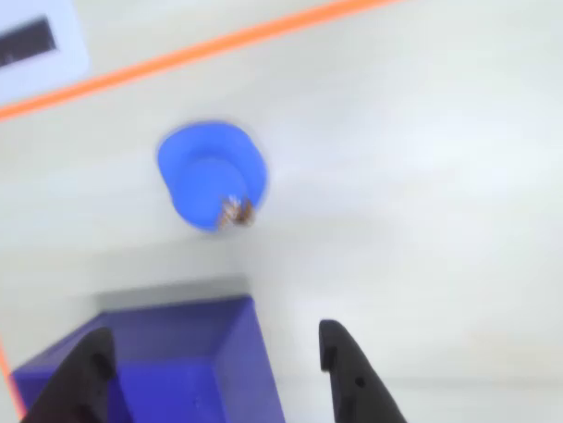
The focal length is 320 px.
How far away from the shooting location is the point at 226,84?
9.60 inches

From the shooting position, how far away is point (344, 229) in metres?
0.236

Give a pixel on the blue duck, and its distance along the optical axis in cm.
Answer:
(211, 175), 22.8 cm

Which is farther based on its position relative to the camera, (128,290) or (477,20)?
(128,290)

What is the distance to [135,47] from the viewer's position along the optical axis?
250 millimetres

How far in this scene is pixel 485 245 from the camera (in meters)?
0.222

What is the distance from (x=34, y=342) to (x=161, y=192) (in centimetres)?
19.4

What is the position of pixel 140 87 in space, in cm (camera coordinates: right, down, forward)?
(-11.2, -9.8, 25.6)

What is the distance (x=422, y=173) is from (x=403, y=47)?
84 mm

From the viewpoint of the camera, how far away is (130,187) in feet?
0.851

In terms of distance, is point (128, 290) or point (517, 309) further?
point (128, 290)

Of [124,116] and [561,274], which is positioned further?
[124,116]

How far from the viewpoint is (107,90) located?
10.26 inches

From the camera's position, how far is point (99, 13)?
256 mm

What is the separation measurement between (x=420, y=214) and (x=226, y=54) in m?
0.180

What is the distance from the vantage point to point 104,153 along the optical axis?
262 mm

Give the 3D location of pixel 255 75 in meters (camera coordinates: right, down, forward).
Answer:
(-0.019, -0.099, 0.241)

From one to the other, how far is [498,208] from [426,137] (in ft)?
0.213
